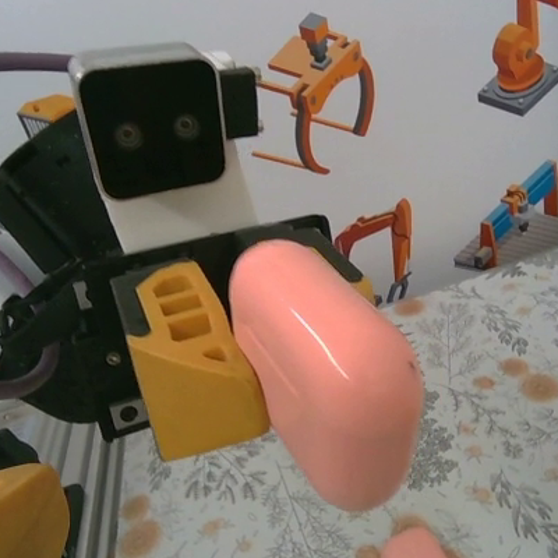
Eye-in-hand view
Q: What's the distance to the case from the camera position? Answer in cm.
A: 9.8
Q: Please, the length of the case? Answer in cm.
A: 5.9
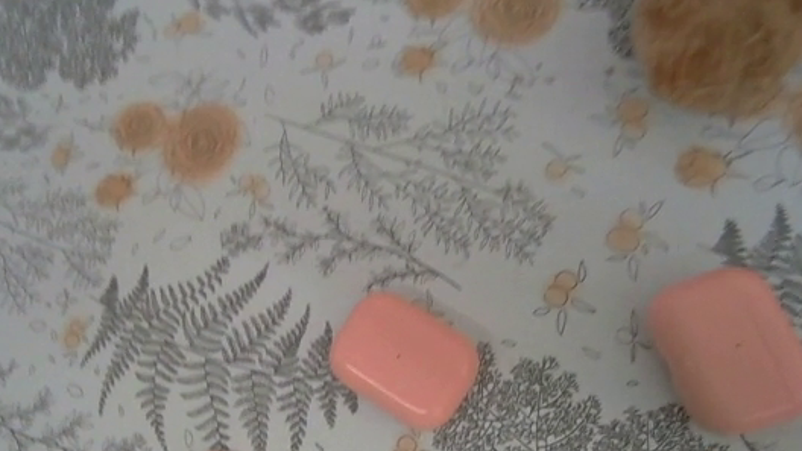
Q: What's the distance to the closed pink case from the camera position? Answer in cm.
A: 24.6
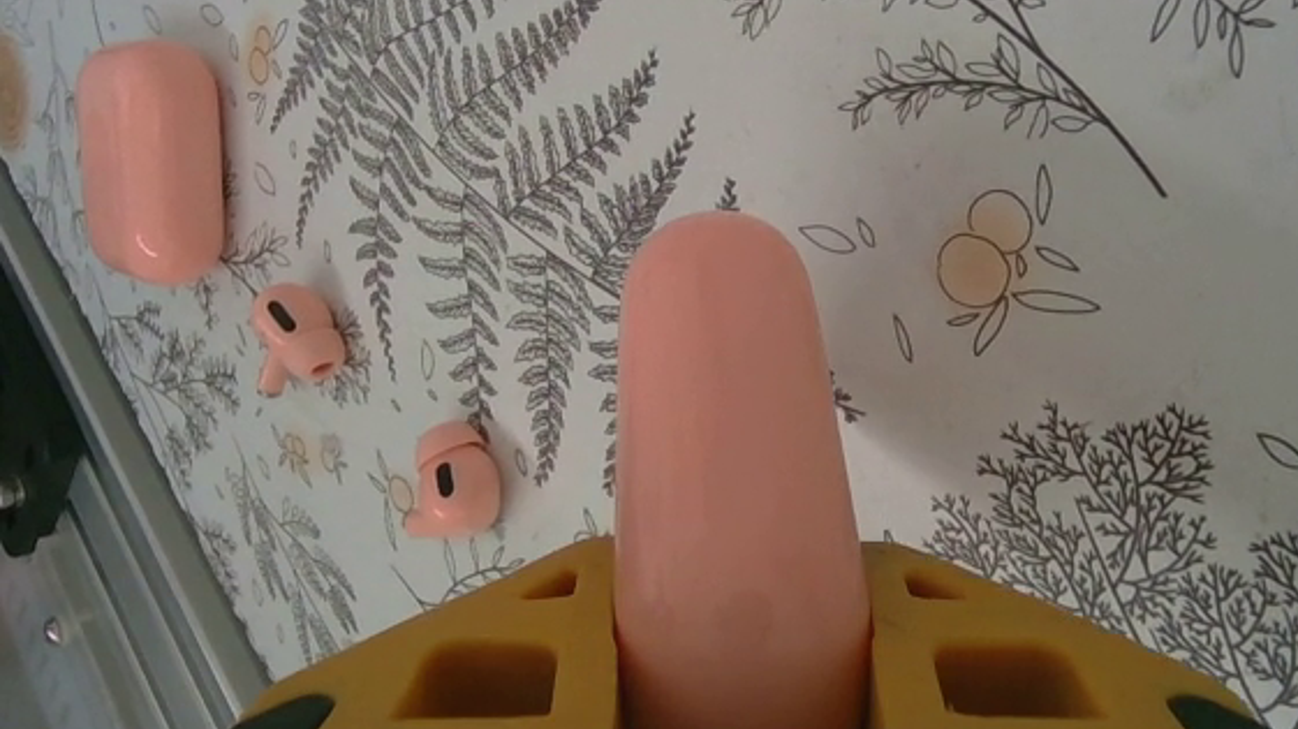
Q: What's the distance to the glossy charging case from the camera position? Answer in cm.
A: 21.4
